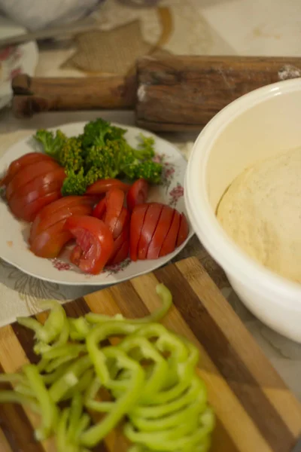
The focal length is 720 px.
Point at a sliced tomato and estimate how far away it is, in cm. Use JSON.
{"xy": [59, 214], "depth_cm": 71.0}
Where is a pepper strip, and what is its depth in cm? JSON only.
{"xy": [125, 398], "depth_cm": 56.1}
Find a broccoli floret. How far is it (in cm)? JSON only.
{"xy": [99, 156], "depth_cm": 76.2}
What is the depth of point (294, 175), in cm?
66.5
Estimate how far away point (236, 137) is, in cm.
66.1
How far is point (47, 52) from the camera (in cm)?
96.0
